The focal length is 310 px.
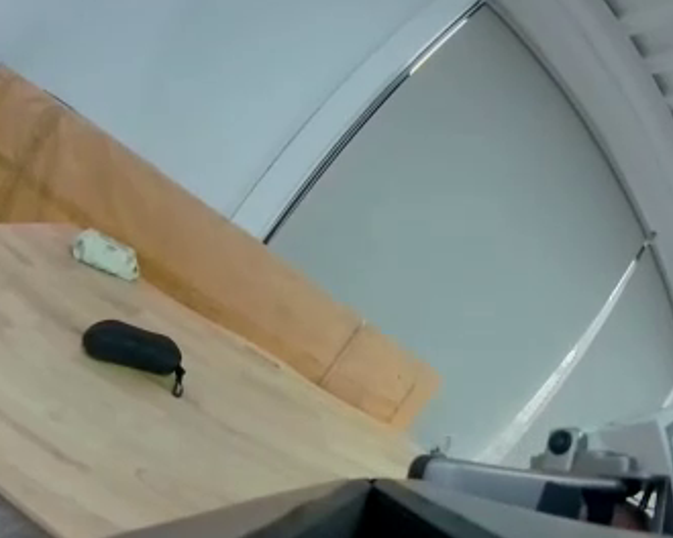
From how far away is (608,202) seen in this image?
1375 mm

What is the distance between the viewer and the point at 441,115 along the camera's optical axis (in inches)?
47.50

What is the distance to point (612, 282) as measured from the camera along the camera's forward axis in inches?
55.07

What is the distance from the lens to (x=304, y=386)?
0.864 metres

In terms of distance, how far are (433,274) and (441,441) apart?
80.6 cm

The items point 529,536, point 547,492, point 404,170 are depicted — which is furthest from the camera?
point 404,170

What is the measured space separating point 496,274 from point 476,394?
0.578 m

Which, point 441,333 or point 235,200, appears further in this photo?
point 441,333

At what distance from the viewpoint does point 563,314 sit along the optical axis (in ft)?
4.407

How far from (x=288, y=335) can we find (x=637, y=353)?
226.6 centimetres

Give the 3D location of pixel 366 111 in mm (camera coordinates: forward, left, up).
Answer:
(1156, -104, 612)

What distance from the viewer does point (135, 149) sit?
86.8cm

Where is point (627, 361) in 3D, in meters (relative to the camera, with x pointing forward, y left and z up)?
(1.458, -1.912, -0.526)

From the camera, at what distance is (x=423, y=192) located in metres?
1.200

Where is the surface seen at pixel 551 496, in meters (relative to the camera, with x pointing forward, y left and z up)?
(0.090, -0.093, -0.095)

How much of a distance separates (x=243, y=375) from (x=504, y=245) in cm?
118.9

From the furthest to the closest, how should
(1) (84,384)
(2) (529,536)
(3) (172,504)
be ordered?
(1) (84,384) > (3) (172,504) > (2) (529,536)

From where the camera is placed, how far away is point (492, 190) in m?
1.248

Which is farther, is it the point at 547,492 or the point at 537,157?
the point at 537,157

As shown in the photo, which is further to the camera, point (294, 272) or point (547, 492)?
point (294, 272)

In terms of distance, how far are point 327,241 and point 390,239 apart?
0.243 meters

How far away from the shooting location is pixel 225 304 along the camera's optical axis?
88.4 centimetres

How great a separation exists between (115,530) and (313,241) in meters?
1.016
